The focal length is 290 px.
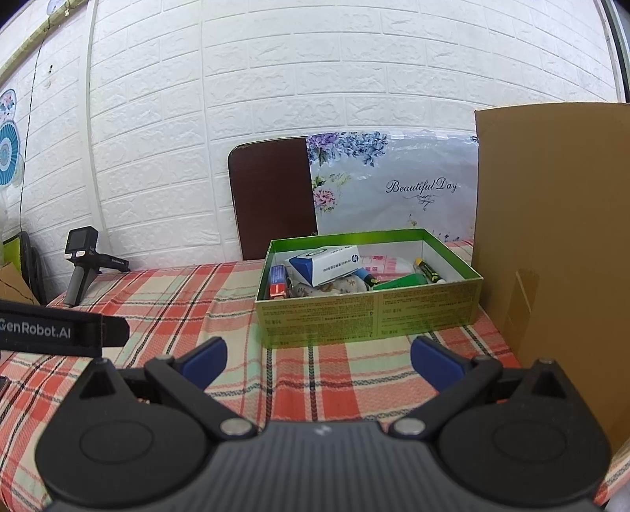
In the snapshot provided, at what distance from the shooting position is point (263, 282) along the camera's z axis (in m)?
0.364

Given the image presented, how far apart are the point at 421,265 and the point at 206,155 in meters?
0.480

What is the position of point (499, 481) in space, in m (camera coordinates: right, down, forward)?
(0.031, 0.037, 0.035)

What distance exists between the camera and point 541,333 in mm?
224

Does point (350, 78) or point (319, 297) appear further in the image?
point (350, 78)

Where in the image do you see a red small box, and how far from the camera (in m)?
(278, 286), 0.357 m

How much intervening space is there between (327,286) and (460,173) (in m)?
0.429

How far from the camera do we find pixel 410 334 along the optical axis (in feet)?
1.130

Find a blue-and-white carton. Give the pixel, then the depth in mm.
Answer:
(327, 264), 366 mm

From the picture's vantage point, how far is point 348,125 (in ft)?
1.802

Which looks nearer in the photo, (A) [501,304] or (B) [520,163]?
(B) [520,163]

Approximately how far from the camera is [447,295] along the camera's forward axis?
1.062ft

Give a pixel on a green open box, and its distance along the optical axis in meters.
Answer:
(370, 311), 0.324 meters

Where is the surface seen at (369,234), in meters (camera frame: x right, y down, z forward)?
(0.080, -0.067, 0.498)

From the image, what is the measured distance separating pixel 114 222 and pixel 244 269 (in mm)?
376

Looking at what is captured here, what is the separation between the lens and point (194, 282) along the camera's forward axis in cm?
52.7

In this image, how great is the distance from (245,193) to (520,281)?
20.25 inches

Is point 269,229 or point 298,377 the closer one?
point 298,377

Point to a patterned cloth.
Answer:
[339, 286]

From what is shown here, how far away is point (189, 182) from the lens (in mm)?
570

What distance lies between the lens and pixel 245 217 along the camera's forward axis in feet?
1.955

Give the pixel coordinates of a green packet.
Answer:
(402, 282)

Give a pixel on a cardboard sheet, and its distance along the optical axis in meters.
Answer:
(551, 256), 0.208 meters
